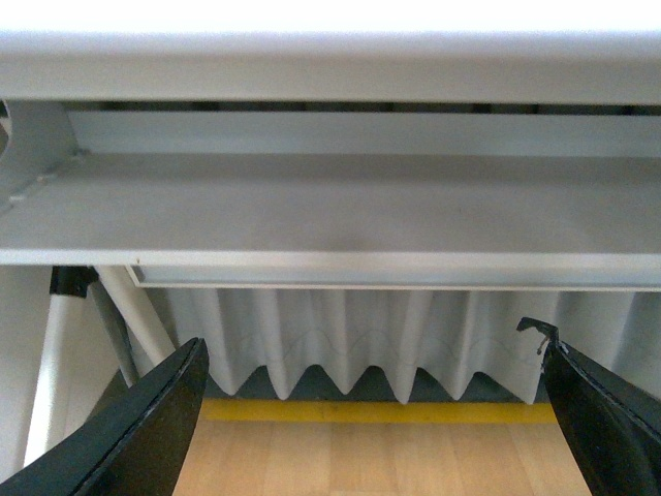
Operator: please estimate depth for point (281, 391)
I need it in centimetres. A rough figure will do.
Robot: 81 centimetres.
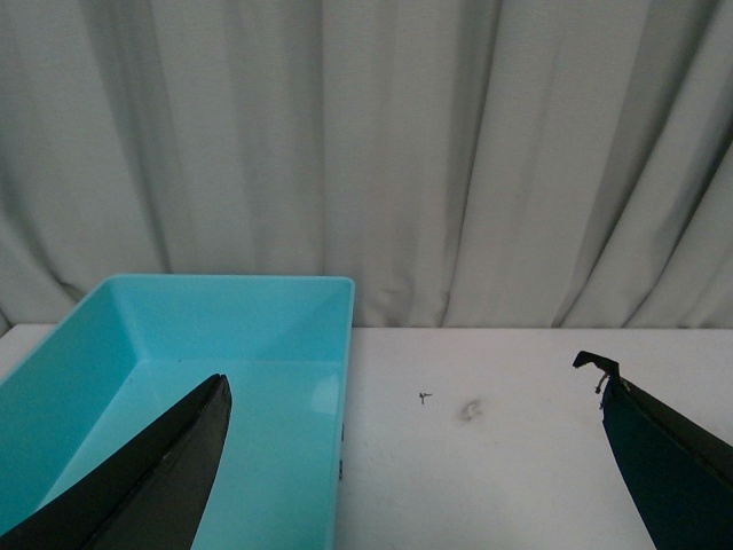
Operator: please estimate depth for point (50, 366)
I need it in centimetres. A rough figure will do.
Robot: 36 centimetres.
